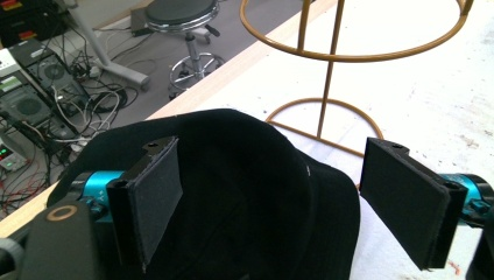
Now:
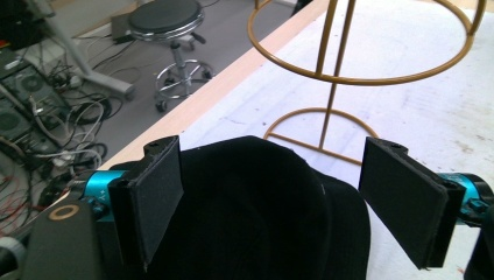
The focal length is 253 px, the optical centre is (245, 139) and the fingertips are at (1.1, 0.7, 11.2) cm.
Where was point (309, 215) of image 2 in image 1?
[289, 192]
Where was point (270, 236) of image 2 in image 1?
[249, 210]
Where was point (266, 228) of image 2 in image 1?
[244, 201]
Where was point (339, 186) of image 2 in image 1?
[330, 172]
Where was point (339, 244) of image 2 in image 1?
[324, 227]
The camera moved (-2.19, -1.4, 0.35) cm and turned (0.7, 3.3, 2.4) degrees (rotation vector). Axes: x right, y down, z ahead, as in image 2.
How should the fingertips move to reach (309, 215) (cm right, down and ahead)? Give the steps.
Match in image 1: (289, 192)
Lens distortion: small
With the camera's turn undone = (289, 192) rotated by (-0.7, -3.3, -2.4) degrees = (276, 193)
Disparity in x = 276 - 309 = -33 px
Pixels from centre = 276 - 245 = 31 px
Depth = (focal length · move right - pixels from centre · move ahead) / disparity = (253 · (-2.19) - 31 · 0.35) / (-33) = (-554.07 - 10.85) / (-33) = -564.92 / (-33) = 17.1 cm
Right of the camera = (x - centre x) · depth / focal length = (309 - 245) · 17.1 / 253 = 4.3 cm
Down from the camera = (y - centre y) · depth / focal length = (215 - 139) · 17.1 / 253 = 5.1 cm
Offset = (right, down, depth) - fingertips = (4.3, 5.1, 17.1) - (1.1, 0.7, 11.2) = (3.2, 4.4, 5.9) cm
Between the fingers? no
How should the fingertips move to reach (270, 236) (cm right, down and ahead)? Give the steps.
Match in image 1: (249, 210)
Lens distortion: small
With the camera's turn undone = (249, 210) rotated by (-0.7, -3.3, -2.4) degrees = (237, 213)
Disparity in x = 237 - 270 = -33 px
Pixels from centre = 237 - 245 = -8 px
Depth = (focal length · move right - pixels from centre · move ahead) / disparity = (253 · (-2.19) - (-8) · 0.35) / (-33) = (-554.07 - (-2.8)) / (-33) = -551.27 / (-33) = 16.7 cm
Right of the camera = (x - centre x) · depth / focal length = (270 - 245) · 16.7 / 253 = 1.7 cm
Down from the camera = (y - centre y) · depth / focal length = (236 - 139) · 16.7 / 253 = 6.4 cm
Offset = (right, down, depth) - fingertips = (1.7, 6.4, 16.7) - (1.1, 0.7, 11.2) = (0.6, 5.7, 5.5) cm
Between the fingers? no
